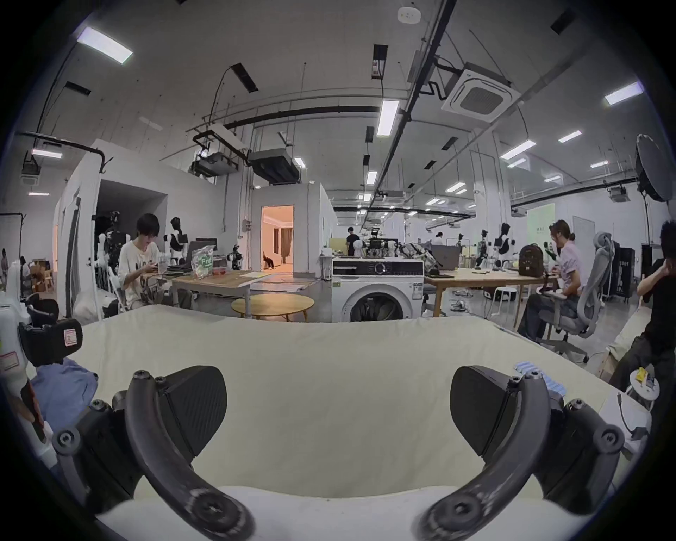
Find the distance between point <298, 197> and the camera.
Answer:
6032 millimetres.
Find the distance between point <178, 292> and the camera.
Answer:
1369 millimetres.
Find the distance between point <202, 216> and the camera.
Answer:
4736 millimetres.
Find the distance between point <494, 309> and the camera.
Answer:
2635 millimetres.
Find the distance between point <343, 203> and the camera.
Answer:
7994 millimetres.
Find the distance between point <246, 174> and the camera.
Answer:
5541 millimetres.
